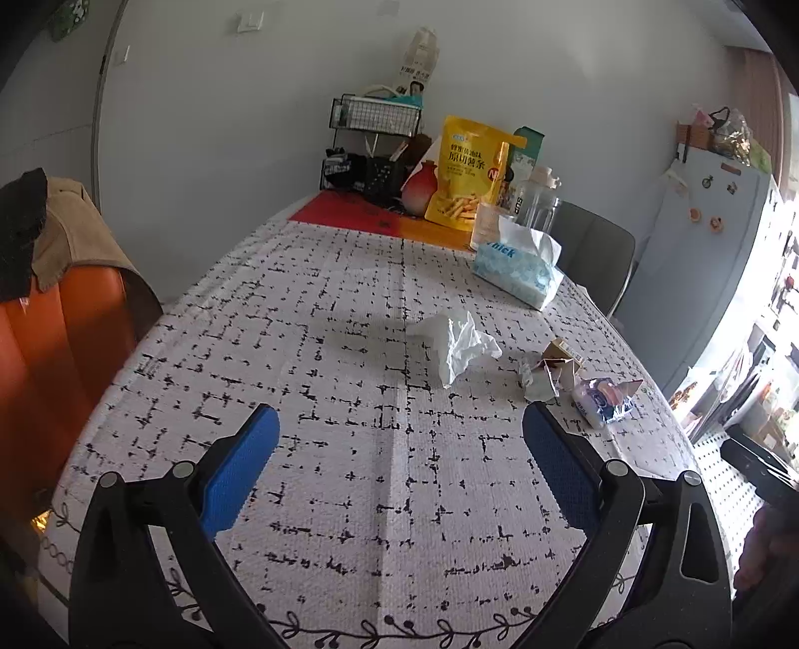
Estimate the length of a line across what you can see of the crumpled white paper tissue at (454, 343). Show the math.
Real span ≈ 6.0 cm
Endpoints: (437, 314), (468, 366)
Apparent span = √((468 − 437)² + (366 − 314)²) = 61 px
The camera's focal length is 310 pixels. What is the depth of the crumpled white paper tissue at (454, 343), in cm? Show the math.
Depth = focal length × real span / apparent span = 310 × 6.0 / 61 = 30.5 cm
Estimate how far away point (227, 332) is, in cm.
27.0
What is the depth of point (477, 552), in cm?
15.0
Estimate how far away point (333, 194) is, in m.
0.813
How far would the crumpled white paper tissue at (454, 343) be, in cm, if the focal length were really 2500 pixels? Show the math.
Depth = focal length × real span / apparent span = 2500 × 6.0 / 61 = 245.9 cm
